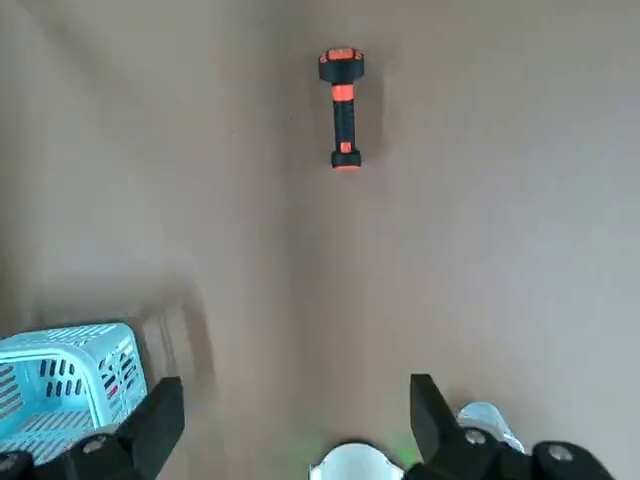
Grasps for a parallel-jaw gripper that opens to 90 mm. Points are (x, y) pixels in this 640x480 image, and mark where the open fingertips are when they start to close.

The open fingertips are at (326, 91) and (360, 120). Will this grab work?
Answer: No

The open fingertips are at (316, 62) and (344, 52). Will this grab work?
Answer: No

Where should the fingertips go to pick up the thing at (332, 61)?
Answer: [[327, 111], [360, 110]]

